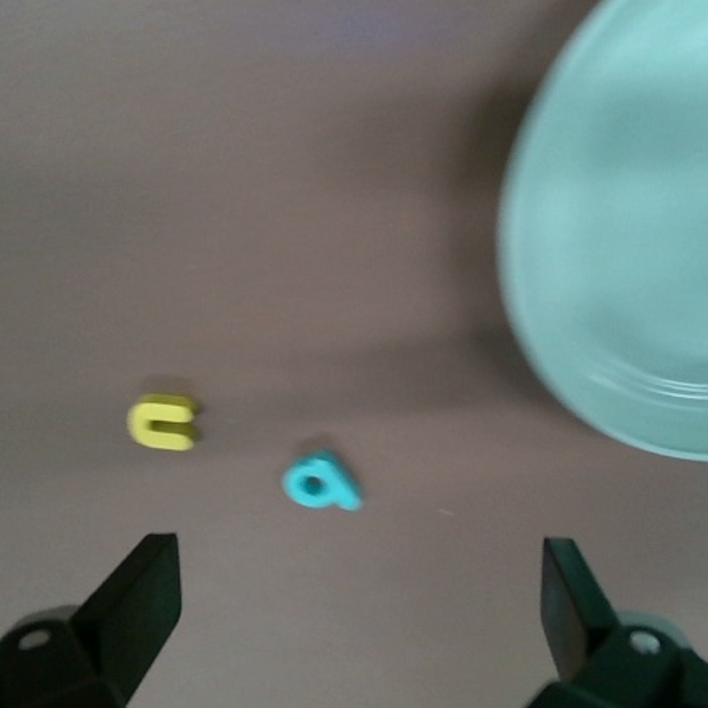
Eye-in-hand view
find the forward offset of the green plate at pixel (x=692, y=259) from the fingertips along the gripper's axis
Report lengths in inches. 3.0 inches
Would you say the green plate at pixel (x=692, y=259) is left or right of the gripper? right
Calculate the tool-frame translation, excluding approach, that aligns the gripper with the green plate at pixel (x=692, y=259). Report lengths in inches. right by 4.7 inches; up by 3.0 inches
